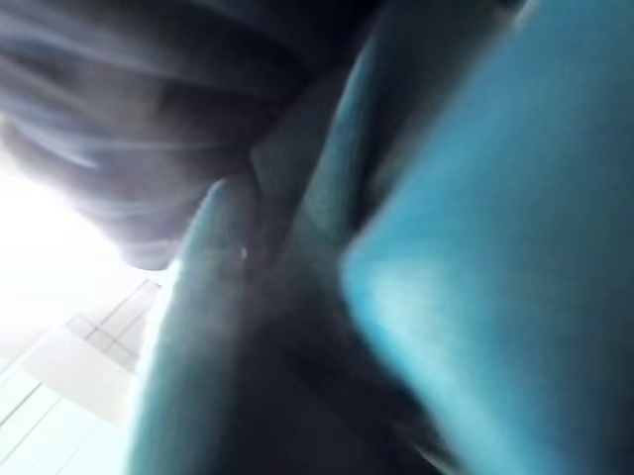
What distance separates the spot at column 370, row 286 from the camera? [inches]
roughly 2.6 in
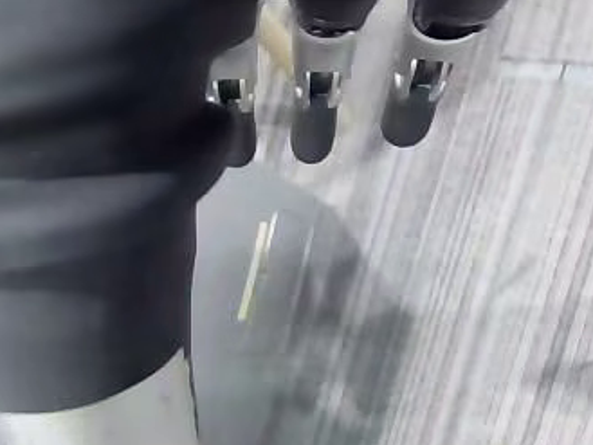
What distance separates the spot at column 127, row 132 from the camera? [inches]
roughly 1.9 in
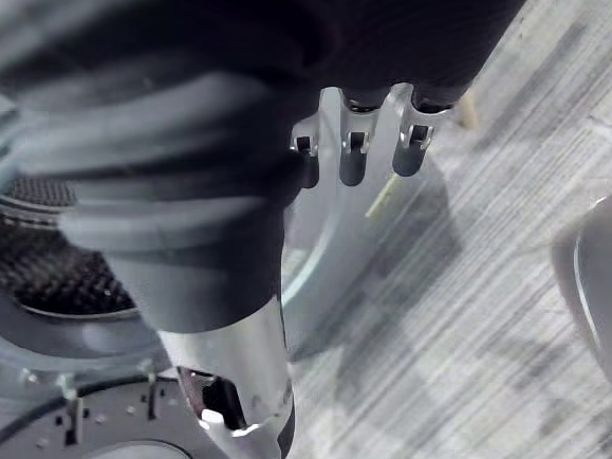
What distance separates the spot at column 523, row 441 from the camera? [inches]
roughly 19.6 in
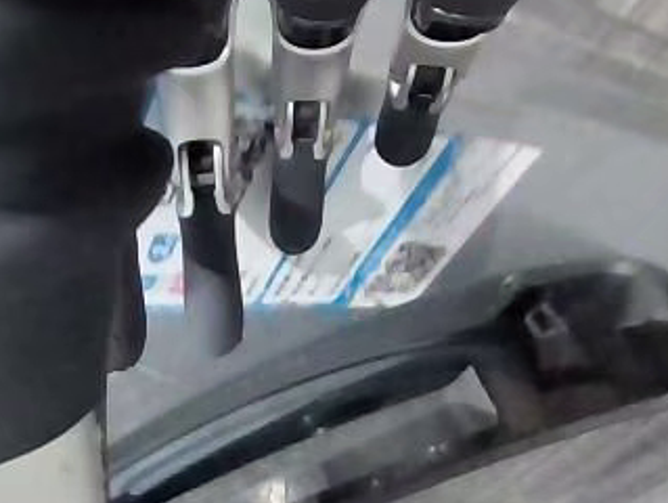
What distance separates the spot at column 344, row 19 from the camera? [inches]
roughly 5.4 in
